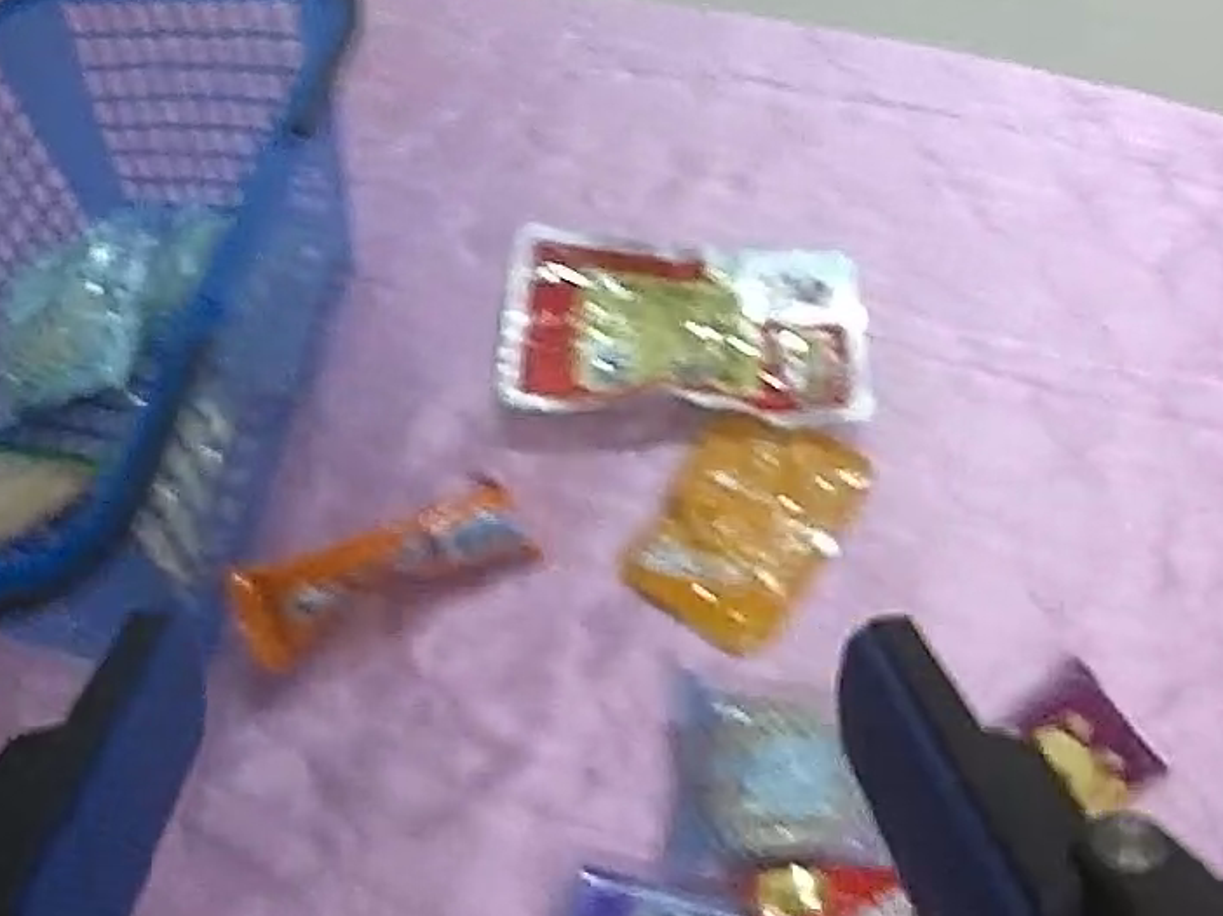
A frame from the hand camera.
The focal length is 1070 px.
[request] If the purple packet seen at (1087, 744) should be pushed toward the orange pouch, do the fingers go on its right or left side in the camera image?
[reply] right
[request] Hit the orange bar sideways toward the farthest side edge of the frame. Which way is that, left or right?
[reply] right
[request] Sliding the camera sideways to get the orange bar out of the shot quickest, which way should it move, right or left?
[reply] right
[request] Seen from the camera, does reaching the purple packet seen at (1087, 744) from its left put the hand between the bluish packet seen at (756, 779) and the purple packet seen at (1087, 744)?
[reply] yes
[request] If the photo were read like a map with north at the top, which of the orange bar or the purple packet seen at (1087, 744) would be further south?
[reply] the purple packet
